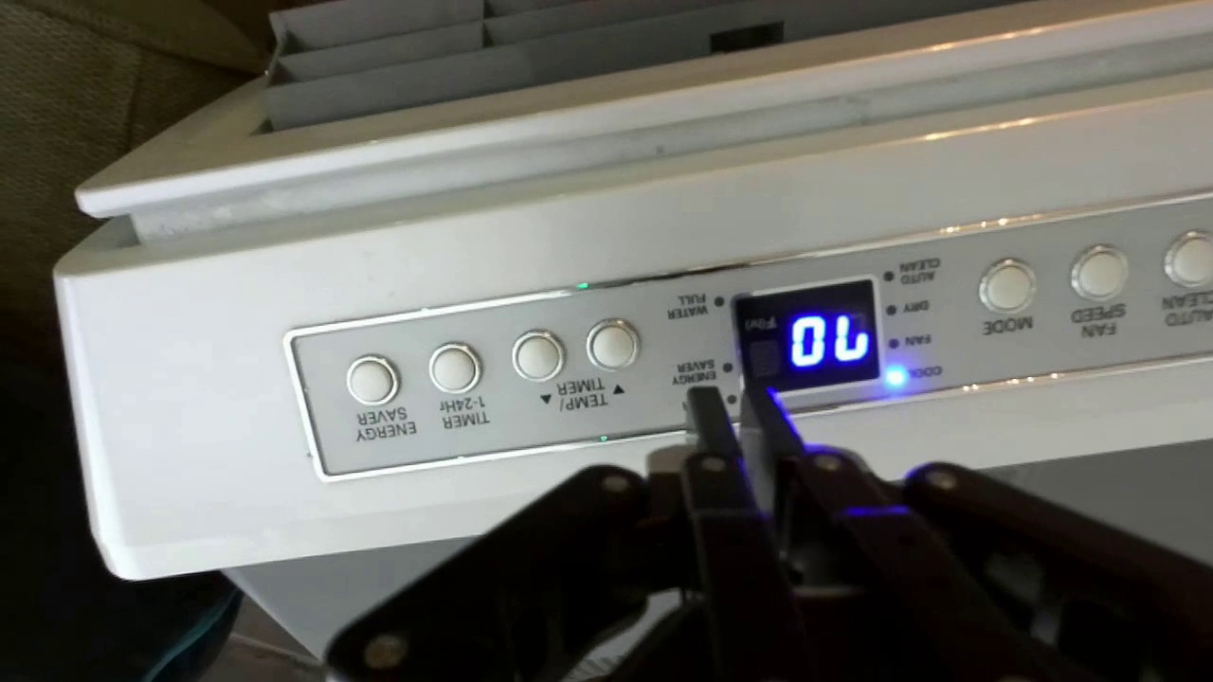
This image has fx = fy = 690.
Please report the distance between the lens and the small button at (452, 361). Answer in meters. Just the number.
0.209
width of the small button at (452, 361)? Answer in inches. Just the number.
0.6
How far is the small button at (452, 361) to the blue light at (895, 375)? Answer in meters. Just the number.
0.132
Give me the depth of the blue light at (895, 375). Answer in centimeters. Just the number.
20.7
